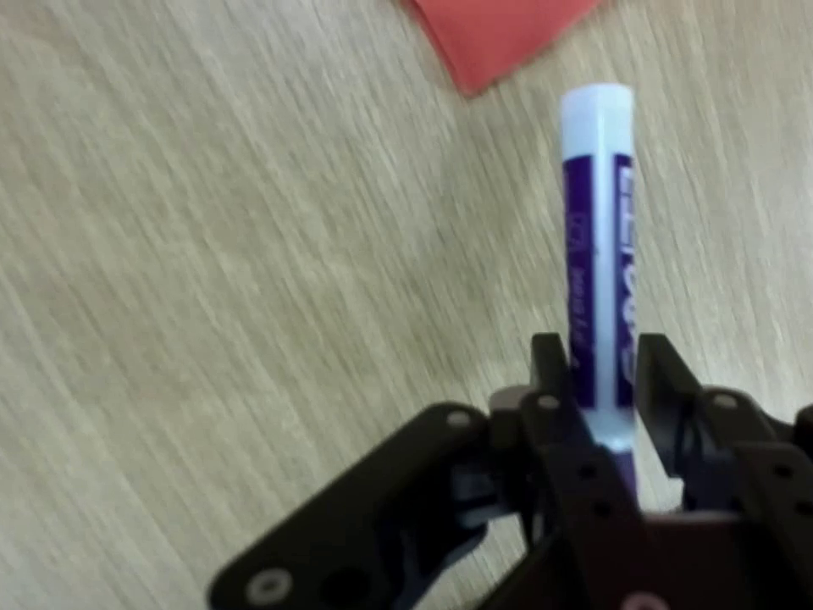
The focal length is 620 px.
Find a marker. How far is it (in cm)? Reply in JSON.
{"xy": [600, 254], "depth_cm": 14.4}
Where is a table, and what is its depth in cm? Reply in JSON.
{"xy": [236, 254], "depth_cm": 16.7}
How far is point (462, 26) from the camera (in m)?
0.157
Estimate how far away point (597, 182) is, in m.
0.143
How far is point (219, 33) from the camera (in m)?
0.152
